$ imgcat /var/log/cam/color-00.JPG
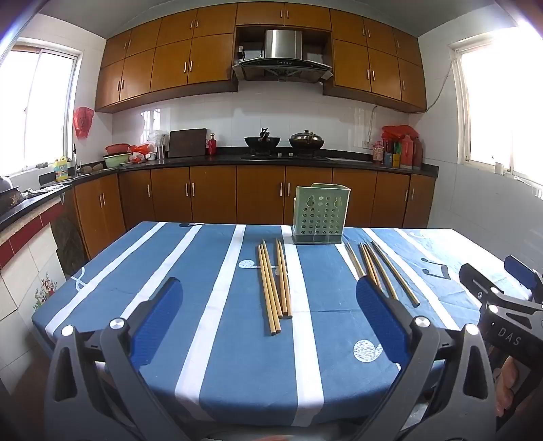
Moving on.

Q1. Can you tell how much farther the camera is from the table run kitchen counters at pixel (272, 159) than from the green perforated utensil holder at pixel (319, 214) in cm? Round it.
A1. 105 cm

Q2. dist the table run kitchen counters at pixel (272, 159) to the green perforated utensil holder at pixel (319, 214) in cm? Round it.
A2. 114 cm

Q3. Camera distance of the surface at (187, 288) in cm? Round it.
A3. 33 cm

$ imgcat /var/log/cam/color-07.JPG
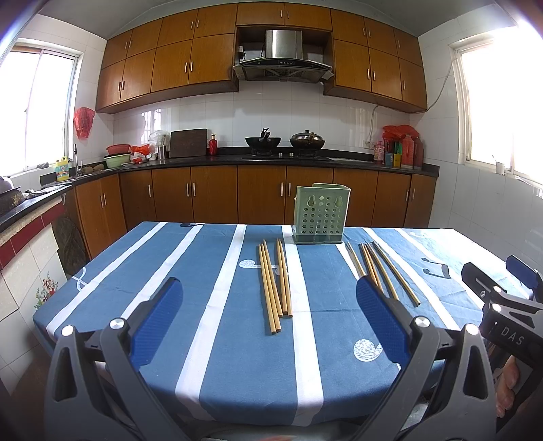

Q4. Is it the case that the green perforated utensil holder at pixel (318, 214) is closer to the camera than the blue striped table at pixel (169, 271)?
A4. no

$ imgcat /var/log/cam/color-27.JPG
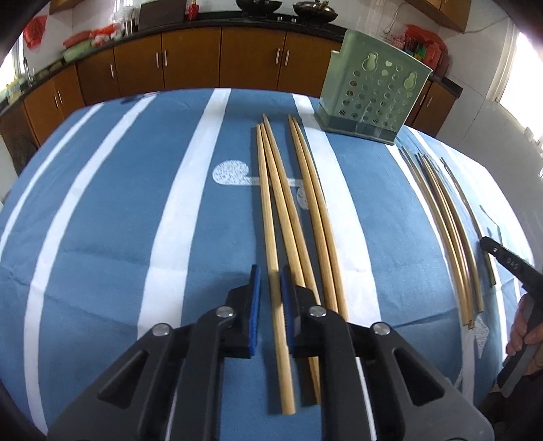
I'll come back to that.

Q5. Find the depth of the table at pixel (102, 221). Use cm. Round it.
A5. 13 cm

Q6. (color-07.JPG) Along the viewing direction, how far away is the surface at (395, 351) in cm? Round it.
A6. 6 cm

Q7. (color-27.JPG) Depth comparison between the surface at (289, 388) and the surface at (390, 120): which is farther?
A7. the surface at (390, 120)

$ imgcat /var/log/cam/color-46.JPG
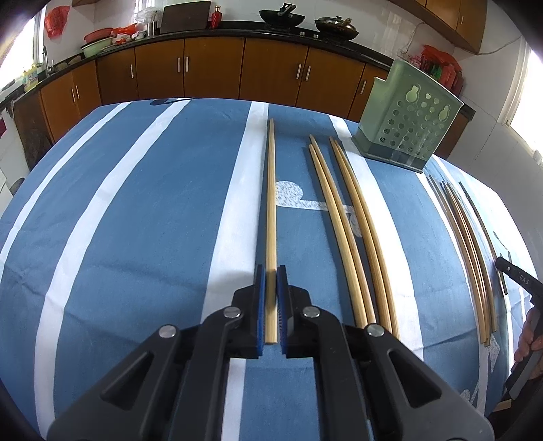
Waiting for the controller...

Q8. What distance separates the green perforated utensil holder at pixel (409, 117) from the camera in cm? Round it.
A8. 19 cm

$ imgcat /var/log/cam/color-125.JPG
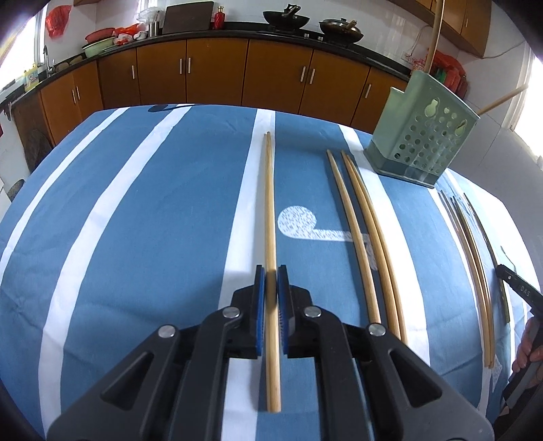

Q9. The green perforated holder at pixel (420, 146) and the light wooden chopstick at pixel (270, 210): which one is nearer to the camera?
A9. the light wooden chopstick

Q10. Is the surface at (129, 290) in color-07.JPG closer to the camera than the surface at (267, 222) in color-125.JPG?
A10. no

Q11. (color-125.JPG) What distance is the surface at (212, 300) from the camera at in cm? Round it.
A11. 11 cm

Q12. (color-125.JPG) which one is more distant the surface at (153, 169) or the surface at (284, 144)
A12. the surface at (284, 144)

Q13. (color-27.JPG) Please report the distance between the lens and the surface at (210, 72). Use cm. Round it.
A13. 101 cm

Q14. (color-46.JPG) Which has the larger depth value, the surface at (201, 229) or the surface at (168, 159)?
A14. the surface at (168, 159)

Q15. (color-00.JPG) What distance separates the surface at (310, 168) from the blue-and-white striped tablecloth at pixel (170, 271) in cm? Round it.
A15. 137 cm

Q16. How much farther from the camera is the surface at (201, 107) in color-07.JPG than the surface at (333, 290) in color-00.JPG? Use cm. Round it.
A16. 151 cm

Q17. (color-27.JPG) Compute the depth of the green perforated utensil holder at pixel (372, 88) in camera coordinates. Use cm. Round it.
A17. 19 cm

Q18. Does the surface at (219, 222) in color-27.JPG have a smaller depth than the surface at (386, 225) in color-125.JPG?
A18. yes

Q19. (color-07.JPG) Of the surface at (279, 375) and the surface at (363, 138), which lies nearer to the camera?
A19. the surface at (279, 375)

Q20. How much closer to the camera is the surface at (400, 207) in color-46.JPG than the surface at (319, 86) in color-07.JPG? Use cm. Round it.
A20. 159 cm

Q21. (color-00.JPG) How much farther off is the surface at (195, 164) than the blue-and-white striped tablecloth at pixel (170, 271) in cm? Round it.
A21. 114 cm

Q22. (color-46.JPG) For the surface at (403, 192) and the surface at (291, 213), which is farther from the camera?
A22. the surface at (403, 192)

